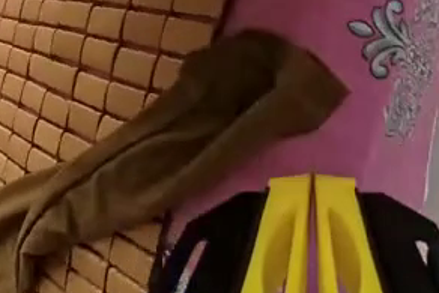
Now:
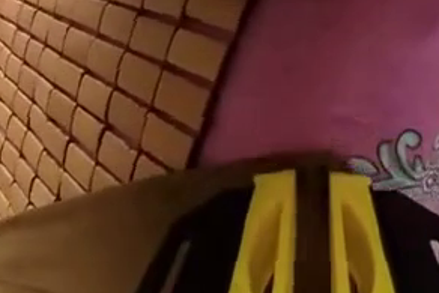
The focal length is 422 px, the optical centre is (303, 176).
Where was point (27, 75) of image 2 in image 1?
[24, 31]
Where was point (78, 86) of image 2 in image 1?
[87, 20]
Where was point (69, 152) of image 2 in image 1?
[80, 80]
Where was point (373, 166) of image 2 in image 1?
[373, 30]
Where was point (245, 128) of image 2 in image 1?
[264, 9]
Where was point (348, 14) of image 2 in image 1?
out of view
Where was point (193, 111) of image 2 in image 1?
[214, 4]
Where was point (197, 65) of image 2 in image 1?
out of view
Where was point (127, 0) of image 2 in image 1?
out of view
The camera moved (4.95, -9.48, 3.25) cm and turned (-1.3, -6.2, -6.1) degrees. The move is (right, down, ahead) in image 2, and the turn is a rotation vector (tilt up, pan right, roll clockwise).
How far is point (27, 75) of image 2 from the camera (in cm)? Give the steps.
Same point in image 1: (24, 31)
Lens distortion: too large to triangulate
Estimated depth: about 39.4 cm
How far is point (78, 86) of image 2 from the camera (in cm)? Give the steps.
Same point in image 1: (87, 20)
Lens distortion: too large to triangulate
Estimated depth: about 33.1 cm
